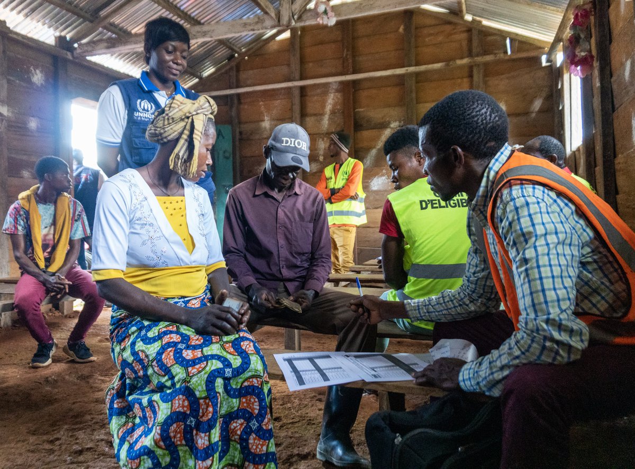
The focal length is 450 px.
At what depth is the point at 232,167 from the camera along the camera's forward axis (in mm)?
8859

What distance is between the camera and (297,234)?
2756 mm

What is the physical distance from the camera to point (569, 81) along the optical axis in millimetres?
5902

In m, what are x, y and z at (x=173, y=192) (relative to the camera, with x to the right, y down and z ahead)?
(-0.62, -0.18, 1.95)

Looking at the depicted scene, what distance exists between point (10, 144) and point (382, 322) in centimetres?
555

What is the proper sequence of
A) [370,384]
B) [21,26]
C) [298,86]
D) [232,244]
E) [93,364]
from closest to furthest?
[370,384] < [232,244] < [93,364] < [21,26] < [298,86]

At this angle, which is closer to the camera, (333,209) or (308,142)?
(308,142)

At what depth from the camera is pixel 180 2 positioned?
6602 millimetres

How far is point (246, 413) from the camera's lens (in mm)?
1468

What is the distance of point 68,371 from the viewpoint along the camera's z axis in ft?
11.4

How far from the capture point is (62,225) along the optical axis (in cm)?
409

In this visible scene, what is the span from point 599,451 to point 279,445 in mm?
1400

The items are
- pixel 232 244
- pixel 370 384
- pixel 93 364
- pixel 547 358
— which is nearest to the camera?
pixel 547 358

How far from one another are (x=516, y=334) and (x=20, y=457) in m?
2.31

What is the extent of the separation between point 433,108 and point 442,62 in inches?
268

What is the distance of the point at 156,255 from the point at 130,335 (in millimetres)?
324

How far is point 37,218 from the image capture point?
3943mm

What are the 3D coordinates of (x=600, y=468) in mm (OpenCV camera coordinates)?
(935, 773, 1492)

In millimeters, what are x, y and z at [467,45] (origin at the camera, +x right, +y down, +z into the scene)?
(2499, -3143, 7535)

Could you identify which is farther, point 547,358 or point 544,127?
point 544,127

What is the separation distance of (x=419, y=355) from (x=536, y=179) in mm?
800

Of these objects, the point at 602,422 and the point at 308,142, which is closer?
the point at 602,422

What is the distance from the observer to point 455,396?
133 centimetres
